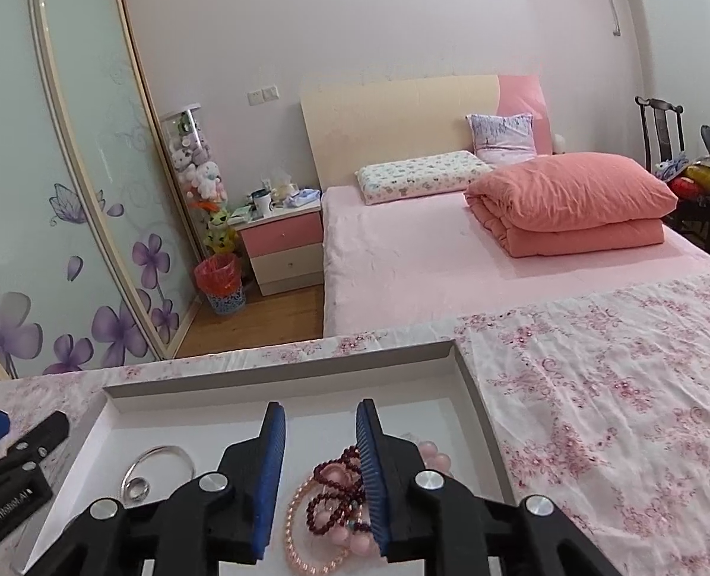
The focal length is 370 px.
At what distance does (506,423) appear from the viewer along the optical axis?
0.749 feet

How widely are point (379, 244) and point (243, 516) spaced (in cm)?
126.7

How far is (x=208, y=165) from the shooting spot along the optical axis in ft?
6.127

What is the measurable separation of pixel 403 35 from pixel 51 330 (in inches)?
88.47

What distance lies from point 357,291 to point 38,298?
1.082 metres

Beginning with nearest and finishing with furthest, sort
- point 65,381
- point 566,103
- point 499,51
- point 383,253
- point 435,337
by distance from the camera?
point 435,337 < point 65,381 < point 383,253 < point 499,51 < point 566,103

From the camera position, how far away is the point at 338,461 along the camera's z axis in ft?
0.692

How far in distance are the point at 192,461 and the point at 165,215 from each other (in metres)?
2.013

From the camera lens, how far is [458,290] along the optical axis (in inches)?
38.06

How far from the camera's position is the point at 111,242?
1.328 meters

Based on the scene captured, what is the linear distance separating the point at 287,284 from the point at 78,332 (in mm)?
1177

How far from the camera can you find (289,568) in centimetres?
15.9

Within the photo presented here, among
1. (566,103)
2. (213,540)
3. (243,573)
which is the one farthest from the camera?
(566,103)

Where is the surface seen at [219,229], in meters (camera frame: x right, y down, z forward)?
(-0.767, -0.348, 1.991)

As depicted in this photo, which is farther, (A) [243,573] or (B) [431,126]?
(B) [431,126]

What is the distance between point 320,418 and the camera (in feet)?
0.860

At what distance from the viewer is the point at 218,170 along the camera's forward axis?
6.353 feet

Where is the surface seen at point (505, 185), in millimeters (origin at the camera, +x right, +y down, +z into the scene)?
(477, -328, 1059)

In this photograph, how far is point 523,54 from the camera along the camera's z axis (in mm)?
1794

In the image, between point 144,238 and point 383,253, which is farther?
point 144,238

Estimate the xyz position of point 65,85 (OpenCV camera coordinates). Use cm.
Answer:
(-121.2, -93.0, 102.8)

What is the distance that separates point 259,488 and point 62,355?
4.420ft

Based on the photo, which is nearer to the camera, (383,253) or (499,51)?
(383,253)
